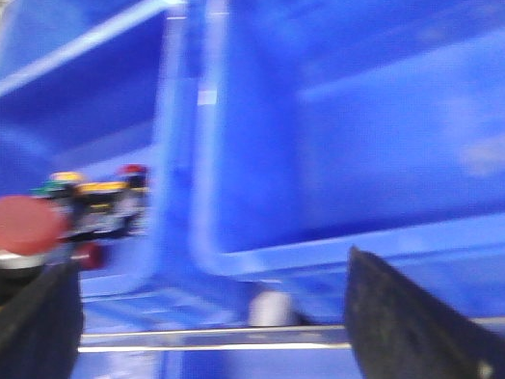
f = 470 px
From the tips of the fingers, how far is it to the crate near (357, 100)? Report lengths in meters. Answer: 0.428 m
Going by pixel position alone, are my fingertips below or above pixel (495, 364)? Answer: above
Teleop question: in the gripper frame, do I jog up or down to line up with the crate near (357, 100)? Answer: down
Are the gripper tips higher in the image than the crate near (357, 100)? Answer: no
